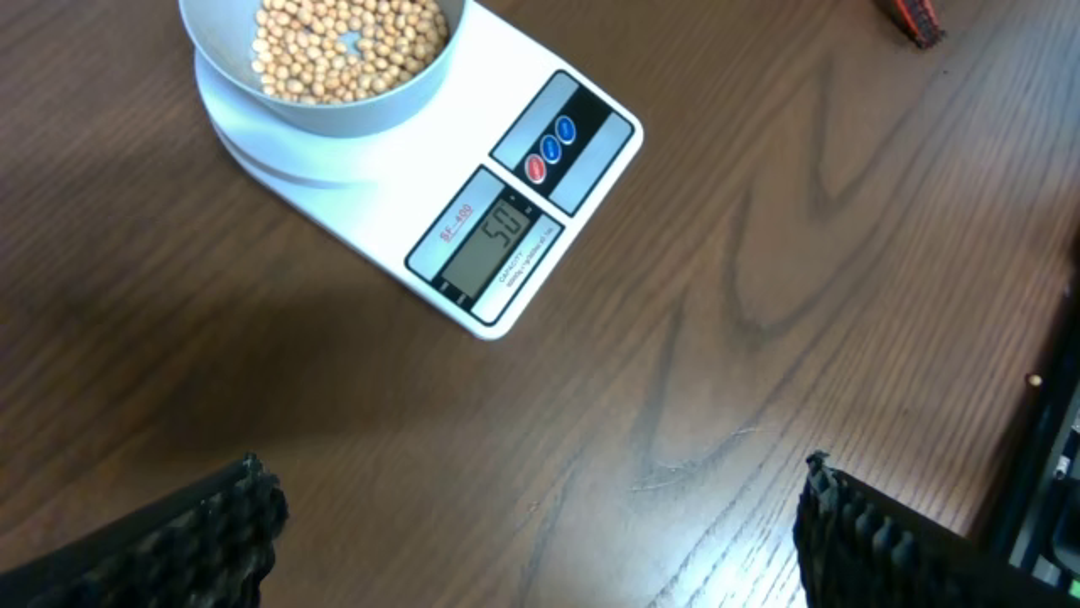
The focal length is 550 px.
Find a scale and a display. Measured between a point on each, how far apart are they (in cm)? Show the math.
Scale: at (459, 195), depth ≈ 28.0 cm
Display: at (500, 230), depth ≈ 28.2 cm
Gap in the image plane ≈ 2.7 cm
Depth gap = 28.2 - 28.0 = 0.2 cm
Distance = √(gap in the image plane² + depth gap²) = √(2.7² + 0.2²) = 2.7 cm
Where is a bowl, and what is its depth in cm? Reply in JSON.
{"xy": [358, 115], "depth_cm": 22.9}
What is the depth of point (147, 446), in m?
0.26
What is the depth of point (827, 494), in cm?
9.0
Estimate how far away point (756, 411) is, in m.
0.29
